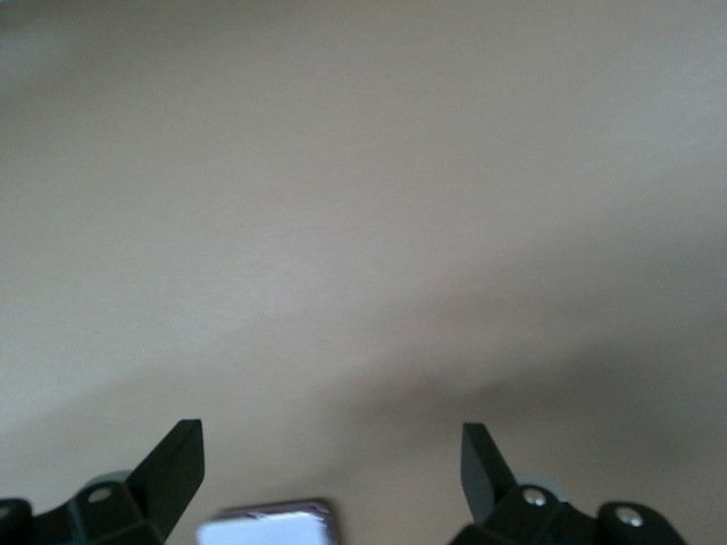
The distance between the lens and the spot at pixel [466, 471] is 140 mm.
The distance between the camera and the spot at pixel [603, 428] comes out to 233 mm.
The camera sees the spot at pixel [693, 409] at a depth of 227 mm.
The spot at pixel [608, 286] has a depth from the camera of 234 mm.
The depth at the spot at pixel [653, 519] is 95 mm.
